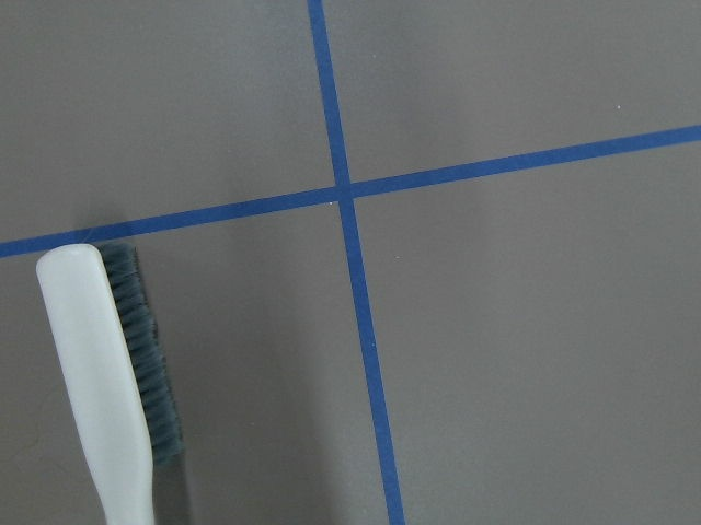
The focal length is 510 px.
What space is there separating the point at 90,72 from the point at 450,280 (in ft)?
0.912

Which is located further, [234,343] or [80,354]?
[234,343]

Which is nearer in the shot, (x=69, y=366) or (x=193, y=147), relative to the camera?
(x=69, y=366)

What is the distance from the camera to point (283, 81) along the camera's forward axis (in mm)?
335

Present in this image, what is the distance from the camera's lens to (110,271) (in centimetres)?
31.5

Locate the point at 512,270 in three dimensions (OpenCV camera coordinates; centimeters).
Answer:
(10.4, 0.6, 32.8)

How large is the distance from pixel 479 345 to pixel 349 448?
0.108 m

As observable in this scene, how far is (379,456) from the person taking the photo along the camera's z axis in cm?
32.9

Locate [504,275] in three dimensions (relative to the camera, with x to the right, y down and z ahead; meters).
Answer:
(0.099, 0.009, 0.328)

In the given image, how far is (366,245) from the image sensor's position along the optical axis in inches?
13.07

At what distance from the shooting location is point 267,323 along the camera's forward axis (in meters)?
0.333

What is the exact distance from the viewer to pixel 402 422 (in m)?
0.329

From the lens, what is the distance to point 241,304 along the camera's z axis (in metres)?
0.334

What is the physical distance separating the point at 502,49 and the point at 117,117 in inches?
10.17

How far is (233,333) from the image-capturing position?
1.095 ft

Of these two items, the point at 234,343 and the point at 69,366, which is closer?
the point at 69,366

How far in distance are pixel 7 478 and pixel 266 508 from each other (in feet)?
0.579

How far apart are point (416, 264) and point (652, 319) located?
0.508 feet

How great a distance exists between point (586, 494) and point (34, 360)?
372mm

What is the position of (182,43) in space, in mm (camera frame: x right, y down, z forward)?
(-113, -146, 338)

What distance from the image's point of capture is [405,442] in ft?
1.077
